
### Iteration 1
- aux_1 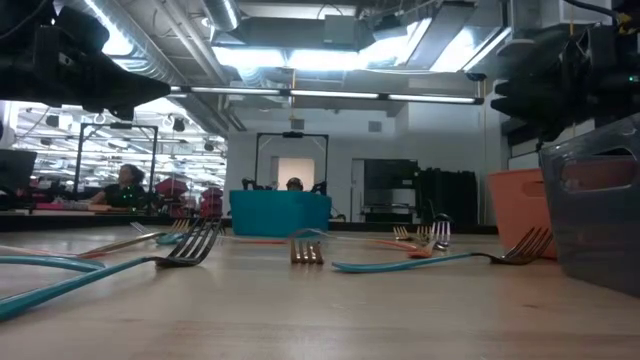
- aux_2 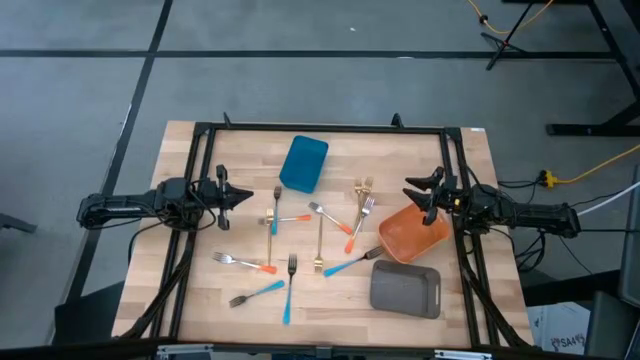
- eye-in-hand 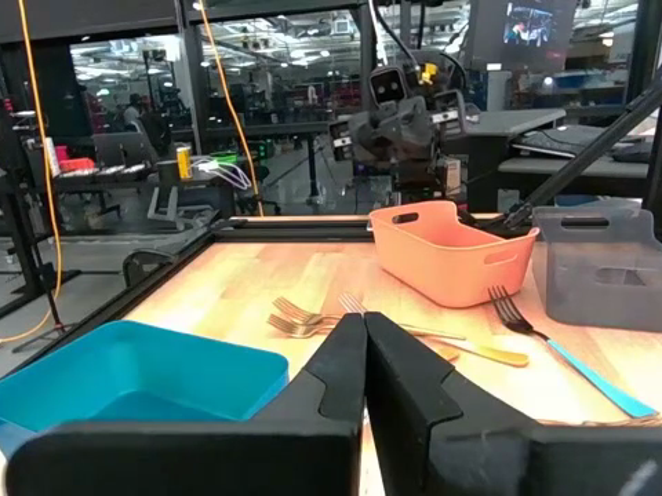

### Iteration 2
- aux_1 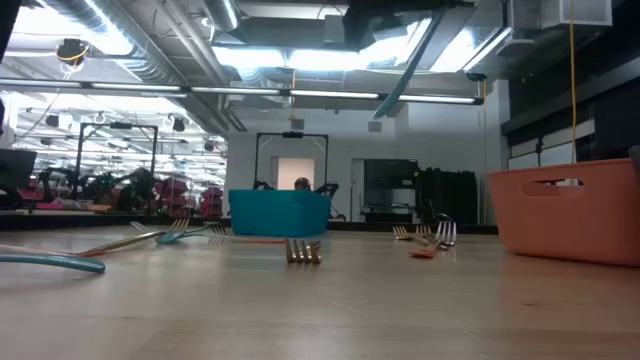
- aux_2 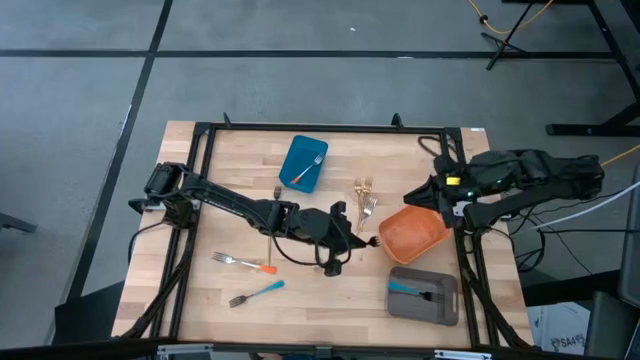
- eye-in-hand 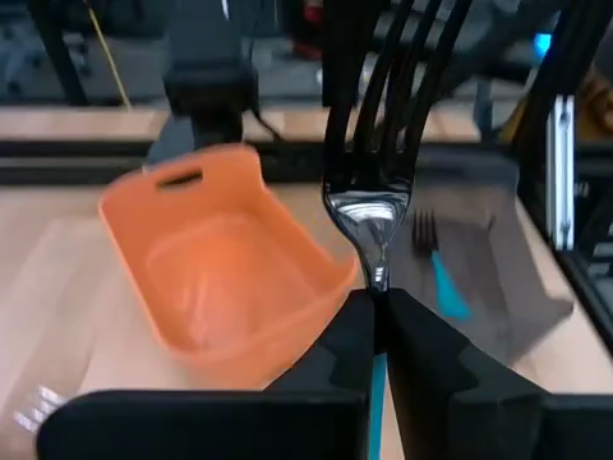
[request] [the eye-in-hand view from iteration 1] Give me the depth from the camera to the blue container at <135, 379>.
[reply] ~1.3 feet.
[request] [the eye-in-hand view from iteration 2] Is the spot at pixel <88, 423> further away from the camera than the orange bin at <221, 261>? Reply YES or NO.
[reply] NO.
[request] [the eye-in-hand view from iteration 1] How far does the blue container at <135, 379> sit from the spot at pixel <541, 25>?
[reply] ~4.0 feet.
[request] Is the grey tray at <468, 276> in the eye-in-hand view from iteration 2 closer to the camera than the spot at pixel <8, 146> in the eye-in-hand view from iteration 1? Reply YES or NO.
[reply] YES.
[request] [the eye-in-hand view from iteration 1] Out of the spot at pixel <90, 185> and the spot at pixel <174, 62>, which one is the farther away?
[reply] The spot at pixel <174, 62>.
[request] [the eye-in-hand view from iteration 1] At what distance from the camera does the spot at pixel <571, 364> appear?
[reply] ~1.3 feet.
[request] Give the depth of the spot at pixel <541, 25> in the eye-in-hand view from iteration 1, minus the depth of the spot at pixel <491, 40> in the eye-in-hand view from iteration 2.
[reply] 2.4 feet.
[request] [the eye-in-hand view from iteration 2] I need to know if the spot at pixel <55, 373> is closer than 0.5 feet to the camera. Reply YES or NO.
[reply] NO.
